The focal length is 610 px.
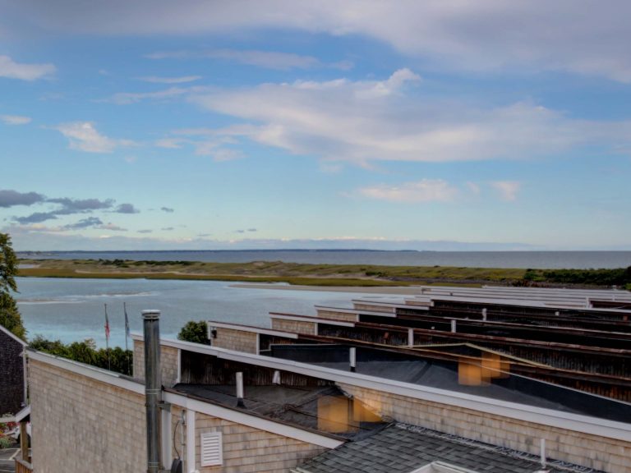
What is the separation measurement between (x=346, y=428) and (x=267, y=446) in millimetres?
1572

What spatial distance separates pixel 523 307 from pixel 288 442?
18776 millimetres

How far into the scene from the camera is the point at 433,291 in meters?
38.9

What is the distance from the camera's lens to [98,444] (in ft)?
37.5

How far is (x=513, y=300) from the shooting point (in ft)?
93.6

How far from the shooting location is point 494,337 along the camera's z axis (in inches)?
703

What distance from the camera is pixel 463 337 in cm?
1767

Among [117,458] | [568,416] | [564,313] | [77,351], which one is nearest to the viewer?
[568,416]

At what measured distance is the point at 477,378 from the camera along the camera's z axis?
12.9m

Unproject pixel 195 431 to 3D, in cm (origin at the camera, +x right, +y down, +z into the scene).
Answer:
(-175, 285, 889)

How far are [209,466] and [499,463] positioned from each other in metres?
4.08

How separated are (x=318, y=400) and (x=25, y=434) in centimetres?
978

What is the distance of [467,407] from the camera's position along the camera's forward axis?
9.38 m

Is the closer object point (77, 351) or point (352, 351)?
point (352, 351)

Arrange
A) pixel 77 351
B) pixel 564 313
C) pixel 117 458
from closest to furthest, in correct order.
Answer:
pixel 117 458, pixel 564 313, pixel 77 351

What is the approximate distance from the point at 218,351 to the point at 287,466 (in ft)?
13.5

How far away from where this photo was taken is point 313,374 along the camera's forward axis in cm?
1159

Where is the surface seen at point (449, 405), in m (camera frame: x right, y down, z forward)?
(2.06, 2.60, 9.59)

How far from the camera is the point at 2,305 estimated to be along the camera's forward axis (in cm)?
4030

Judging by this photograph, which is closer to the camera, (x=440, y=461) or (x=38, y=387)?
(x=440, y=461)

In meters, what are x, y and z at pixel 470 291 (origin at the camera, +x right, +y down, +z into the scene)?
(9.10, 3.23, 36.73)

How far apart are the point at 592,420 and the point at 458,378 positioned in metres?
5.01

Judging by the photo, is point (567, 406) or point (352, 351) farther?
point (352, 351)
